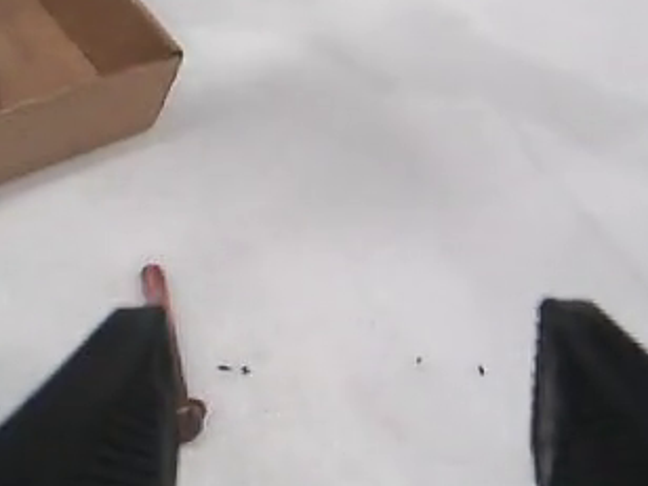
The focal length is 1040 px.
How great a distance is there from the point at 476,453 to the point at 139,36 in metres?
0.222

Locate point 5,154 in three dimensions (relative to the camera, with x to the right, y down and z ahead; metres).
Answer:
(-0.122, -0.034, 0.401)

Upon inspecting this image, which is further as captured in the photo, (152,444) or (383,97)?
(383,97)

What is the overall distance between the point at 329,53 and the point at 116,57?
0.432ft

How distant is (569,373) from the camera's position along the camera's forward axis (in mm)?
104

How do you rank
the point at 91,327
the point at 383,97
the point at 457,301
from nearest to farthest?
1. the point at 91,327
2. the point at 457,301
3. the point at 383,97

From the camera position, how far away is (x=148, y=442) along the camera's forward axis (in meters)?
0.107

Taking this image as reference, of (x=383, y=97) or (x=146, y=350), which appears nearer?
(x=146, y=350)

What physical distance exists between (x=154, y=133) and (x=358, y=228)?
0.336 ft

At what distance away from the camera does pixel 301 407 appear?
41.4cm

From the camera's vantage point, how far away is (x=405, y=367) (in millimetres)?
445

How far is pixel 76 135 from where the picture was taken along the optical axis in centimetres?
42.7

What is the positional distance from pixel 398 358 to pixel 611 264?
0.489 feet

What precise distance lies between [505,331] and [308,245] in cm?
9.9

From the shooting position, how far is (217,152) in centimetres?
47.3

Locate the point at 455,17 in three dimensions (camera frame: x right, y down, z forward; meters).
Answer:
(0.079, -0.135, 0.611)

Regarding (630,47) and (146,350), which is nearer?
(146,350)

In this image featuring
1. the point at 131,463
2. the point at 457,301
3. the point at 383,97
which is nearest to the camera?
the point at 131,463

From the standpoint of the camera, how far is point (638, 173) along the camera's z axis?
1.932 ft

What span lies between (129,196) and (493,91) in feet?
0.780

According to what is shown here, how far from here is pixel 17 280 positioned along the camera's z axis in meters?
0.397

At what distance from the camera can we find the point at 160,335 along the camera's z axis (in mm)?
110

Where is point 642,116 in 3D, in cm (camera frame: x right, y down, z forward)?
(19.4, -7.6, 62.5)
